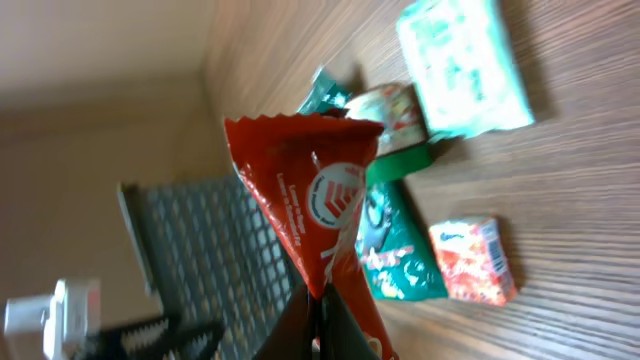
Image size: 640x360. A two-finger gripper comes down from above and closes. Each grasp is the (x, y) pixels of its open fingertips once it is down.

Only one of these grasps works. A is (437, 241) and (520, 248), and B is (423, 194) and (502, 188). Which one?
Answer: A

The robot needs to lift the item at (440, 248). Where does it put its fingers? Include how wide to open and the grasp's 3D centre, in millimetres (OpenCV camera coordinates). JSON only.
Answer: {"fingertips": [[468, 206], [514, 303]], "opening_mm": 90, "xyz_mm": [153, 66, 283]}

